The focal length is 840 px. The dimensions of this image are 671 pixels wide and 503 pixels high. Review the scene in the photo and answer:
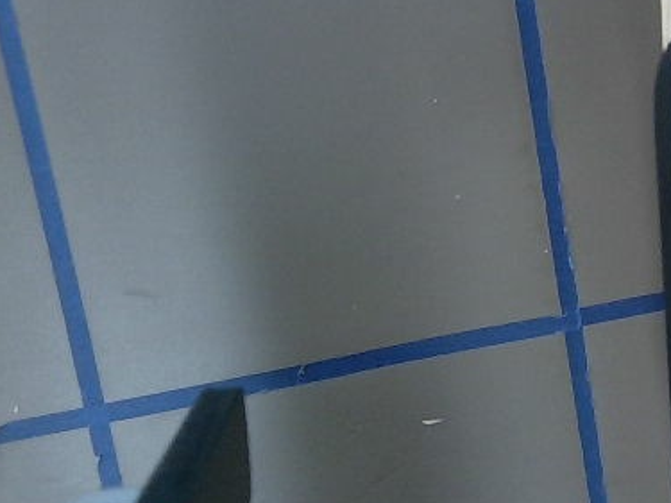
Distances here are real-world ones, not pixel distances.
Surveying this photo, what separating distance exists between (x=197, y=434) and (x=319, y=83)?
0.292 metres

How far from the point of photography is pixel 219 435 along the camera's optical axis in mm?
130

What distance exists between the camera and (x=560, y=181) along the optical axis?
409 millimetres

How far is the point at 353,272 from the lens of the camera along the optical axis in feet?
1.365

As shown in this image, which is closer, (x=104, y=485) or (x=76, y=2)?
(x=76, y=2)

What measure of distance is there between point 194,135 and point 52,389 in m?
0.140

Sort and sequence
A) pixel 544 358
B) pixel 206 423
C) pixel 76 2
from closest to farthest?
pixel 206 423, pixel 76 2, pixel 544 358

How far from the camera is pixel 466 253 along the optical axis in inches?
16.34

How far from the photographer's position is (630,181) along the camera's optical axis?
41.0 centimetres

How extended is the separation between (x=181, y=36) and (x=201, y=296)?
0.405ft

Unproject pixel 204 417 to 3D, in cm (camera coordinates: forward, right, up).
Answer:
(13.6, -2.0, -2.6)

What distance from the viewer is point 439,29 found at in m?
0.397

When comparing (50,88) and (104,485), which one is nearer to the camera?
(50,88)

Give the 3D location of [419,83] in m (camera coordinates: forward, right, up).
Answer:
(0.401, 0.041, 0.082)

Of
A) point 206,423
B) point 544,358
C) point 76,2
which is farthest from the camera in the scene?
point 544,358

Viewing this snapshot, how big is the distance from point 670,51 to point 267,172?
10.05 inches

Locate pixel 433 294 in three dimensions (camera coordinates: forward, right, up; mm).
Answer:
(418, 49, -22)

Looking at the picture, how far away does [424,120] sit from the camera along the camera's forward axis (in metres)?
0.404

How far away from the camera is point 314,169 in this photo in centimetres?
40.8

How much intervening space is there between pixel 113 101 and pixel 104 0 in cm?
4.6

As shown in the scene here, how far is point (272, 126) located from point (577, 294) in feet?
0.571

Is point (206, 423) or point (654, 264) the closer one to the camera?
point (206, 423)

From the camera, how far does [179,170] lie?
408 mm
